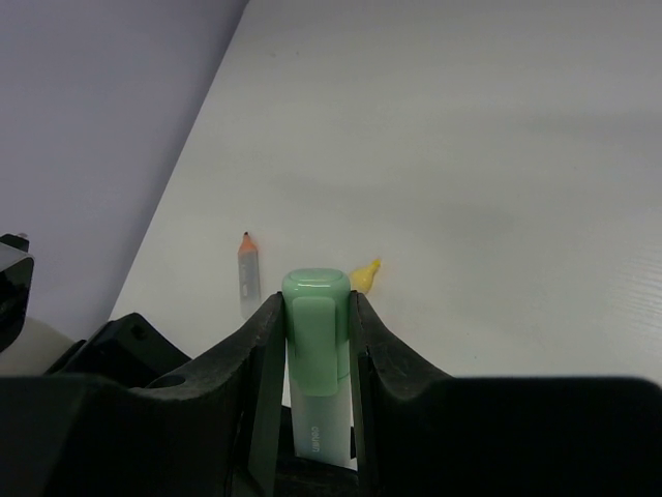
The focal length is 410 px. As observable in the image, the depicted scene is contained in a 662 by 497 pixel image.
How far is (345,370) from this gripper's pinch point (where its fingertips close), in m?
0.03

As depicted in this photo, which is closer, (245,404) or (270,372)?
(245,404)

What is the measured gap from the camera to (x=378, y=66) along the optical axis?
44.4 centimetres

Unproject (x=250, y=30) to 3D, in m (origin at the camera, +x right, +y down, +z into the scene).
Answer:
(-0.128, -0.344, 0.631)

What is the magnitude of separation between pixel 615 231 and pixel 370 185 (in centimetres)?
20.5

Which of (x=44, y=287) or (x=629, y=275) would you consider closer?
(x=629, y=275)

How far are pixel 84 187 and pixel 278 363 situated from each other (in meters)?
0.56

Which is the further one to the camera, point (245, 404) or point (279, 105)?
point (279, 105)

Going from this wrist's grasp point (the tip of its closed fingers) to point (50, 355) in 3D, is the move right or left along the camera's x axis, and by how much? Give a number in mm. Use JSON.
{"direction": "left", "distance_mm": 111}

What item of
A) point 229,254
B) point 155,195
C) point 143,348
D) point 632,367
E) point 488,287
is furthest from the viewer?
point 155,195

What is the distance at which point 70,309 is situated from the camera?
584 mm

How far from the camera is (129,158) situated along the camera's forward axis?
1.945 feet

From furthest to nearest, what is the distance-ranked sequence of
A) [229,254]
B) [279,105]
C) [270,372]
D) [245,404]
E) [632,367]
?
[279,105] → [229,254] → [632,367] → [270,372] → [245,404]

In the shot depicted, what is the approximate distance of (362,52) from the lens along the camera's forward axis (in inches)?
18.34

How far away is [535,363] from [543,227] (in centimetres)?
9.7

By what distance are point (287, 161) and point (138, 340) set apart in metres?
0.34

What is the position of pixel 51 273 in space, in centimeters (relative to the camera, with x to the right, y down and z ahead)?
(-38.6, 3.0, 55.4)

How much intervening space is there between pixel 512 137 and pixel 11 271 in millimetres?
334

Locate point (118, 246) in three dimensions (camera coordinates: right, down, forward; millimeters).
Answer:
(-324, -7, 613)

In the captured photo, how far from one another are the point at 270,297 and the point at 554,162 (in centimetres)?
26.1

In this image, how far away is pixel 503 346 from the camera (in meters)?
0.28

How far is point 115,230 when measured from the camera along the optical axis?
60.3 centimetres

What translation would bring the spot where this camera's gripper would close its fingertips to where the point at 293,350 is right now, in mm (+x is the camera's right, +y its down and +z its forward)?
(-9, 16, -3)

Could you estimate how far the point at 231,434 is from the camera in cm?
6.6

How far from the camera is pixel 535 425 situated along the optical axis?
32mm

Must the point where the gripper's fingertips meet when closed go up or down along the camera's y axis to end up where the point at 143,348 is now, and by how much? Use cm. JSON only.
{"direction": "down", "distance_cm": 2.2}

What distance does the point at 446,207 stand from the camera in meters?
0.34
